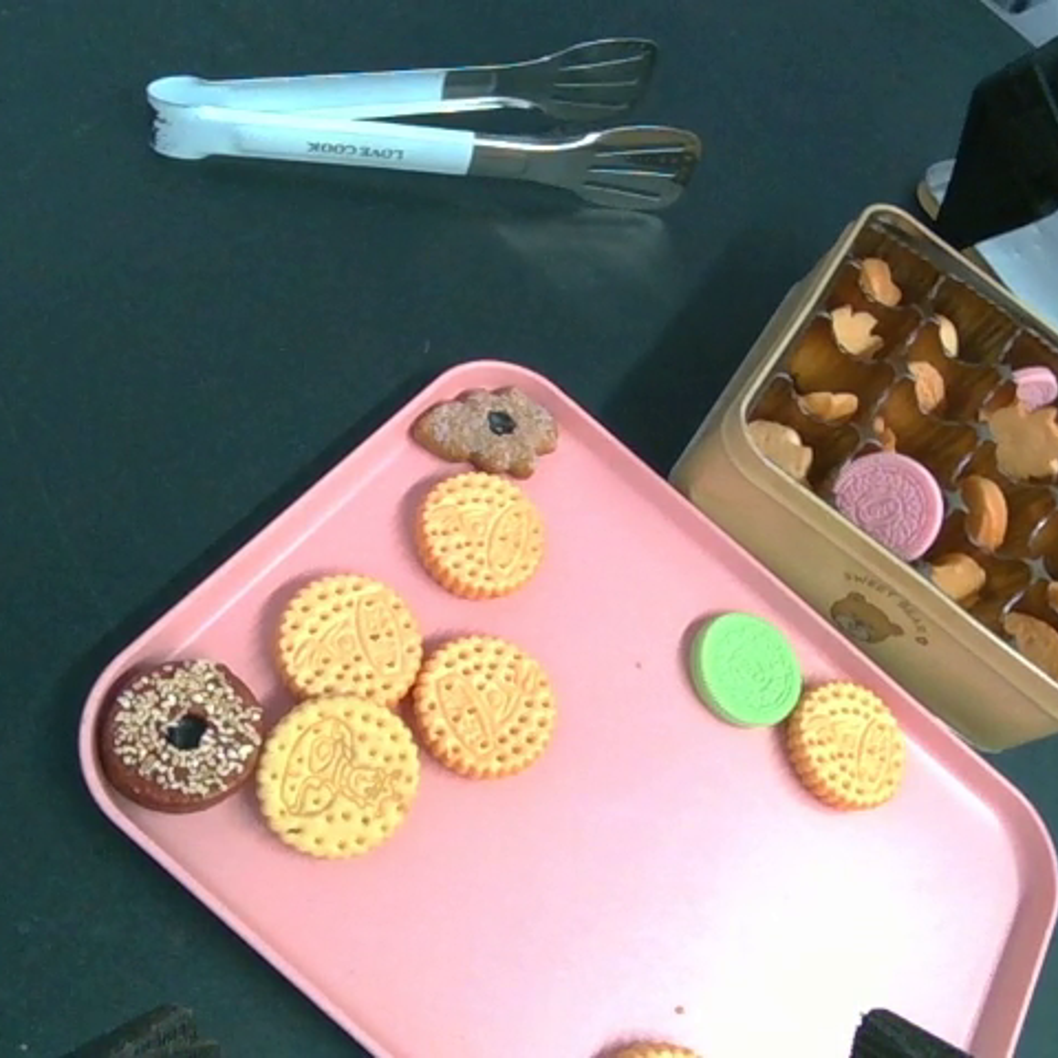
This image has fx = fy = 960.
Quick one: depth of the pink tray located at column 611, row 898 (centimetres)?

Its depth is about 30.8 cm.

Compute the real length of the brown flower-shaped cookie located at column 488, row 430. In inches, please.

About 1.9 in, I think.

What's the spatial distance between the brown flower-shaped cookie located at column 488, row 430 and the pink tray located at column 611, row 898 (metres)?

It comes to 0.168 m.

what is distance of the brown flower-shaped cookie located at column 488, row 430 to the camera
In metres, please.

That's 0.357 m.

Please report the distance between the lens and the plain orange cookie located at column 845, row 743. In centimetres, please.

Somewhere near 35.2 cm.

